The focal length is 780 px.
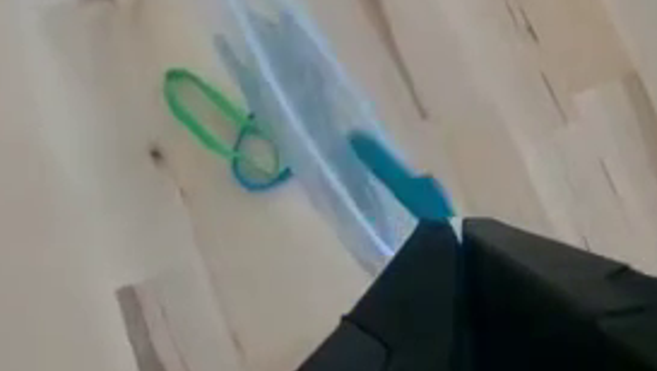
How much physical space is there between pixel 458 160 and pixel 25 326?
0.228 metres

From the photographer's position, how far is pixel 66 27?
0.416m

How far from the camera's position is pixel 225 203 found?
0.401m

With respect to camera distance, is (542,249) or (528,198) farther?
(528,198)

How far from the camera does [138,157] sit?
40.3 centimetres

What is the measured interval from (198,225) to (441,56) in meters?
0.159

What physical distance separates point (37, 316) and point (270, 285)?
4.33 inches

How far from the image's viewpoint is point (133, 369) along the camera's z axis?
38.1cm

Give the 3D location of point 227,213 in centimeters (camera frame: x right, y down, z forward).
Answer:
(-5.0, 1.3, 40.0)

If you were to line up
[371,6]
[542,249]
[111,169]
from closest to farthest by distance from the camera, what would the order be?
[542,249] < [111,169] < [371,6]

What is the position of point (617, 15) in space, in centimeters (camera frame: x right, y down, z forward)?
(17.0, -10.0, 44.1)

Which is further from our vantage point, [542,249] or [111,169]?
[111,169]

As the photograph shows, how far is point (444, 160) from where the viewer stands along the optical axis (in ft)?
1.357

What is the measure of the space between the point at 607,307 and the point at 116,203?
0.354 m

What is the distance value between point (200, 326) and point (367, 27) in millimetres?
180

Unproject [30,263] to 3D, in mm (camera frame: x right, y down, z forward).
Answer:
(-142, 36, 388)

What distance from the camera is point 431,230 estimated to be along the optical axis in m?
0.102

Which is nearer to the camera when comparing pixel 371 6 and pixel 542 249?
pixel 542 249

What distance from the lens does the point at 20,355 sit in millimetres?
379

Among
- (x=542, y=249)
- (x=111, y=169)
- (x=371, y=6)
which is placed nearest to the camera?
(x=542, y=249)

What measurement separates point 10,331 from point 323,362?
0.348 m

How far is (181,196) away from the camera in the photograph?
0.400m

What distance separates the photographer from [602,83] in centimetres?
43.0
